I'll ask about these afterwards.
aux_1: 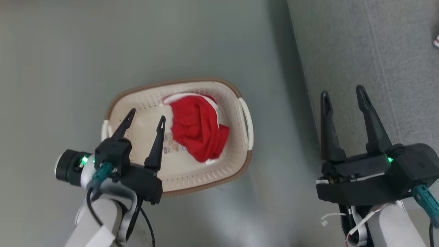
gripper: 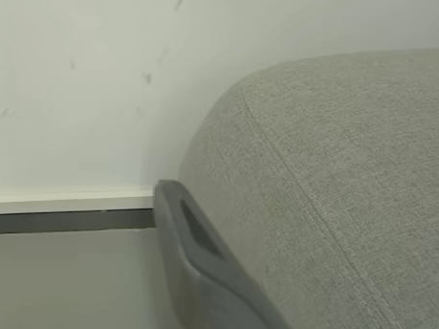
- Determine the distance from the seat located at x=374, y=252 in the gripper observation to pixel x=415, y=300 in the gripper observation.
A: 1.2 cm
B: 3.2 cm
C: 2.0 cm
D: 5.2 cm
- B
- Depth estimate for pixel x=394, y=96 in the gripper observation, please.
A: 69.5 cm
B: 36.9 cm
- B
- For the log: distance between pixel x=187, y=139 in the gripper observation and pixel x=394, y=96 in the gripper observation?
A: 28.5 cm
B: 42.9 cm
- A
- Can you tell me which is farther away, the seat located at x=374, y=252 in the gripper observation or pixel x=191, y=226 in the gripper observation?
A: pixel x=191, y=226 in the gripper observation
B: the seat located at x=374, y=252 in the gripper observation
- B
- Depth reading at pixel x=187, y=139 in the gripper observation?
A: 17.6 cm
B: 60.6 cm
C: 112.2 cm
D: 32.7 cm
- B
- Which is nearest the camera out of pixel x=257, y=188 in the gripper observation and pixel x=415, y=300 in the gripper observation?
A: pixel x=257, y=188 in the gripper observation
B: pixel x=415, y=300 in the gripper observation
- B
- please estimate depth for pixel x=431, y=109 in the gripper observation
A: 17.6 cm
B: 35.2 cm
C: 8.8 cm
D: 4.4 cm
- B
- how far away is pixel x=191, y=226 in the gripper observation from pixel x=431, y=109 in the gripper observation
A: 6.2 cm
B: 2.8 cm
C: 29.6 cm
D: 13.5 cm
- C
